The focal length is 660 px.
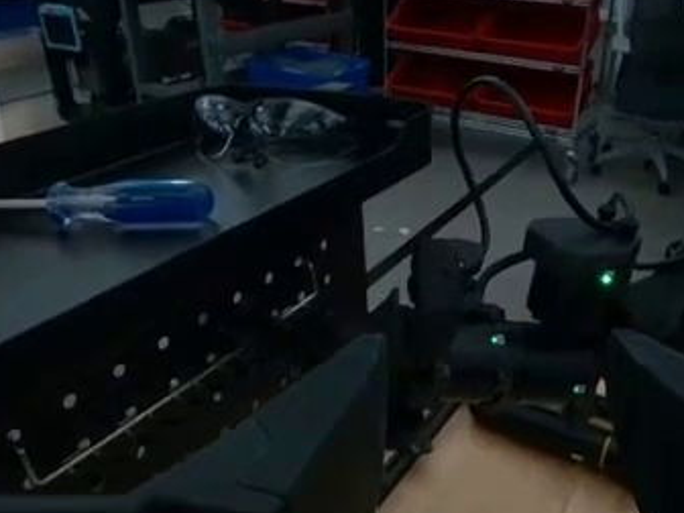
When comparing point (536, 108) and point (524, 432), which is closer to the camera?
point (524, 432)

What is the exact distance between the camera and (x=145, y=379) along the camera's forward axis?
1.400 ft

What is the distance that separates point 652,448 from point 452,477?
2.214 feet

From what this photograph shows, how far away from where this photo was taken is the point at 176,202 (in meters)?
0.399

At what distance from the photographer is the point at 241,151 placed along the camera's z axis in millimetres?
496

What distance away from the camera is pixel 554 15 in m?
3.347

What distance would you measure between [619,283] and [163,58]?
143.85 inches

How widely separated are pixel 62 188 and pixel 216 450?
37.9 cm

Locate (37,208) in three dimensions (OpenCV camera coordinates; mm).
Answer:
(-185, -30, 435)

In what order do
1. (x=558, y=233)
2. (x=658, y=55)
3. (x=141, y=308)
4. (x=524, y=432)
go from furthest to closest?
(x=658, y=55) → (x=524, y=432) → (x=558, y=233) → (x=141, y=308)

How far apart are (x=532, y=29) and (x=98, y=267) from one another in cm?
349.5

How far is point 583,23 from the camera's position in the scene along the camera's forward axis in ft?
10.668

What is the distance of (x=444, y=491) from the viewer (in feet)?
2.298

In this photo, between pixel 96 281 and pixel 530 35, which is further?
pixel 530 35

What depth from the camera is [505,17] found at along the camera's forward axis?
3.485 m

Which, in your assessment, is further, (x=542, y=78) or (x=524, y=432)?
(x=542, y=78)

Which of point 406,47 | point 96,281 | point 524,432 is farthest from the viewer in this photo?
point 406,47

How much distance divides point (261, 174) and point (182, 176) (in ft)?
0.188

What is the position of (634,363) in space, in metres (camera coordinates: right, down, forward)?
(0.041, 0.015, 0.088)

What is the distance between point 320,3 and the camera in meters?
4.016

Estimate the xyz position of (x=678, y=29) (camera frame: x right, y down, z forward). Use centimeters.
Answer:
(172.1, -116.6, 313.8)

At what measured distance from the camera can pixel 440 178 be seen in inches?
139.32

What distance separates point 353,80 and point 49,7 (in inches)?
62.21
